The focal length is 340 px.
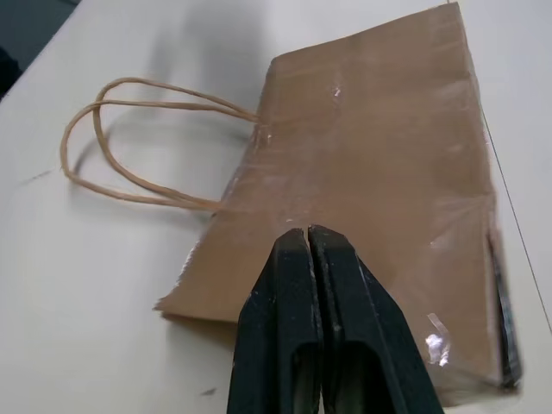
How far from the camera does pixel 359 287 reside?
6.6 cm

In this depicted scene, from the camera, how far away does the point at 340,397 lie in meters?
0.063

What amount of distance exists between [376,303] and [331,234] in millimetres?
22

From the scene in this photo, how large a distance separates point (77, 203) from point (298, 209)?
0.416 feet

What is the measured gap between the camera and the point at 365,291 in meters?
0.066

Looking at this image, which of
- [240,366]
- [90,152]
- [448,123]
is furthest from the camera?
[90,152]

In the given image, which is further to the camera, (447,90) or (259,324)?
(447,90)

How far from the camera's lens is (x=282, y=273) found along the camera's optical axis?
0.228ft

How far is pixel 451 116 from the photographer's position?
13.1 centimetres

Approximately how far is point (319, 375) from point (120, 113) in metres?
0.210

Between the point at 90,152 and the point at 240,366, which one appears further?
the point at 90,152

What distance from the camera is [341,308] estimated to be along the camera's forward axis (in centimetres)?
6.2

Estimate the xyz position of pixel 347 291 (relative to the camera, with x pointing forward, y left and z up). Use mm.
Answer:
(65, -15, -16)

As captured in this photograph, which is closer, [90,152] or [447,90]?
[447,90]

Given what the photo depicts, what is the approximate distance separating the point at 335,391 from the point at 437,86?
13.1 centimetres

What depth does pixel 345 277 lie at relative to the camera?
68 millimetres

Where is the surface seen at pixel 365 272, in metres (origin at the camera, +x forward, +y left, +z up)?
(0.072, -0.020, -0.014)

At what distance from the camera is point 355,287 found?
0.066 m

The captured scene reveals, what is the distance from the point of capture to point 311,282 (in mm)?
68

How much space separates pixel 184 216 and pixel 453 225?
0.131m

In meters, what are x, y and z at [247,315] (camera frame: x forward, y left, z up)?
(0.065, 0.004, -0.021)

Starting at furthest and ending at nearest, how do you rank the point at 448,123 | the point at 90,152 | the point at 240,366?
the point at 90,152, the point at 448,123, the point at 240,366

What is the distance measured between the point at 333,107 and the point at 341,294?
119 mm
